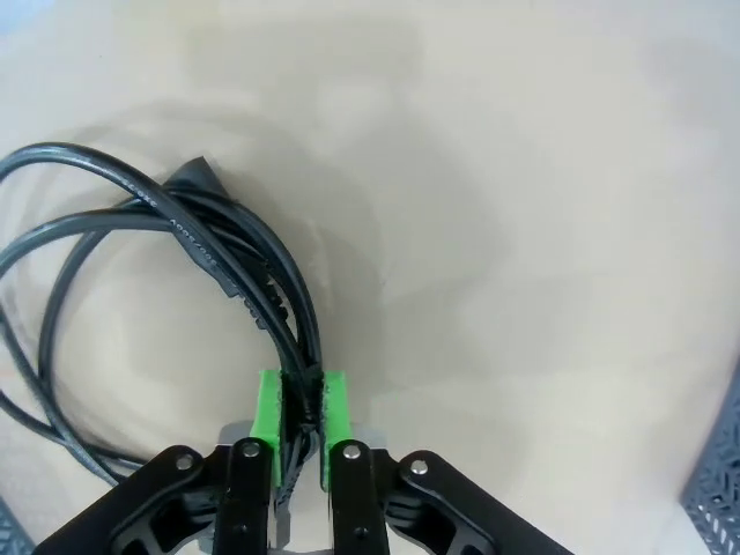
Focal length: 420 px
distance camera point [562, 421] Point [562, 421] appears at a camera distance of 18.2 cm.
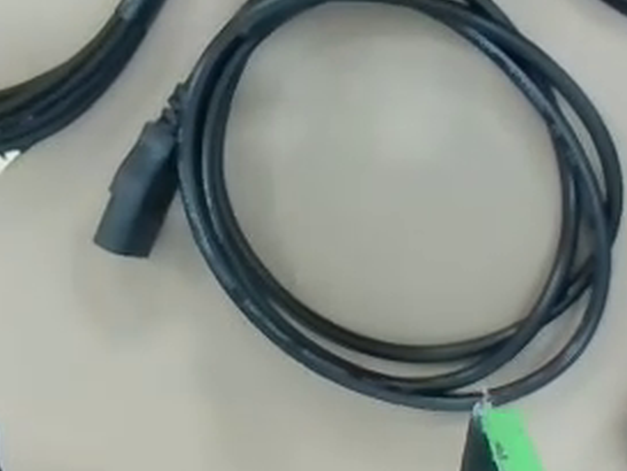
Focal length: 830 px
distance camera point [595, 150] Point [595, 150] appears at a camera distance of 28.7 cm.
